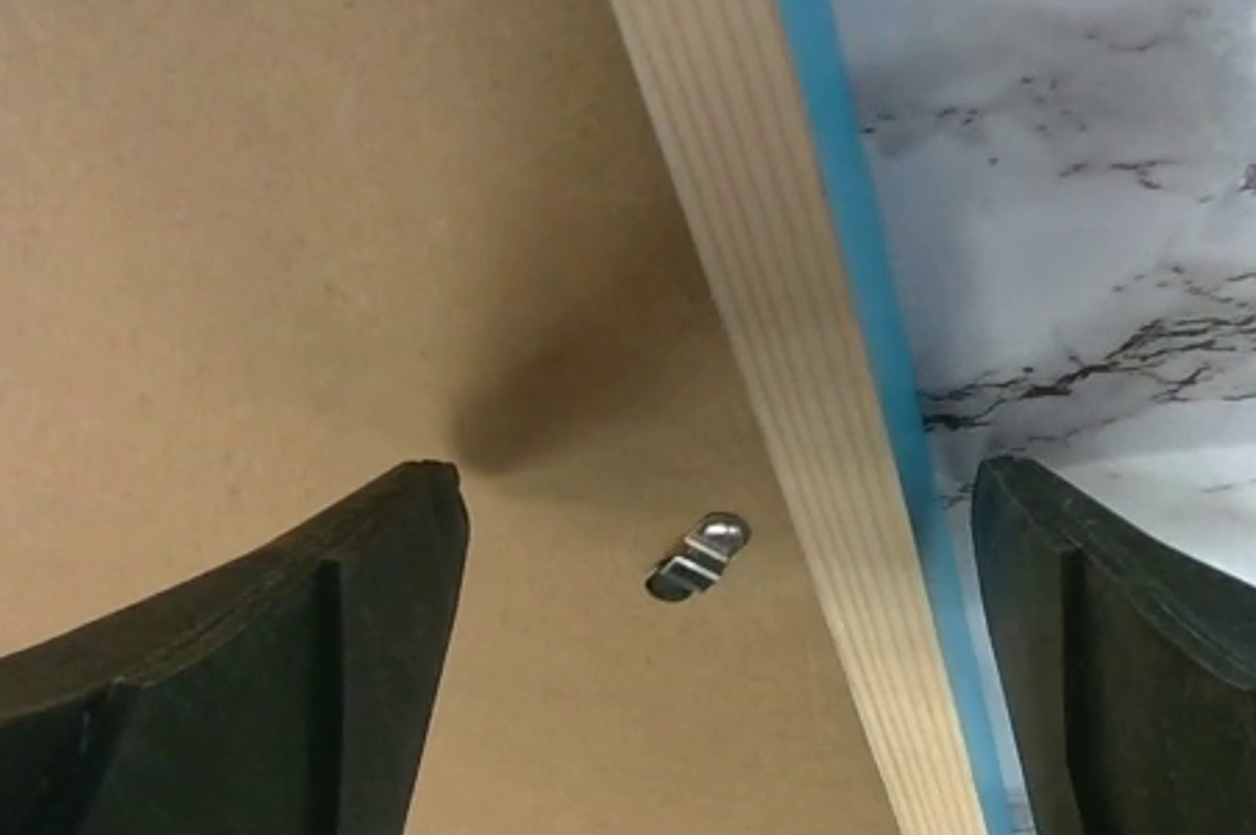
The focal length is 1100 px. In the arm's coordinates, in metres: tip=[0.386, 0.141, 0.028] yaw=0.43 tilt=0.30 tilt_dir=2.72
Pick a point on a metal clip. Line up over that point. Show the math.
Metal clip: at (708, 546)
Going straight down, the gripper lands at: (726, 461)
Gap right in the image ≈ -0.003 m
Gap up in the image ≈ -0.017 m
Image right, in the arm's axes = (cos(yaw), sin(yaw)) = (cos(0.43), sin(0.43)) = (0.909, 0.417)
Image up, in the arm's axes = (-sin(yaw), cos(yaw)) = (-0.417, 0.909)
Move = gap right × image right + gap up × image up = -0.003 × (0.909, 0.417) + (-0.017) × (-0.417, 0.909) = (0.004, -0.017) m
New position = tip + move = (0.386, 0.141) + (0.004, -0.017) = (0.390, 0.124) m
Distance to move = √(0.004² + (-0.017)²) = 0.017 m
Lined up already (within 0.02 m)? 0.017 < 0.02, so yes
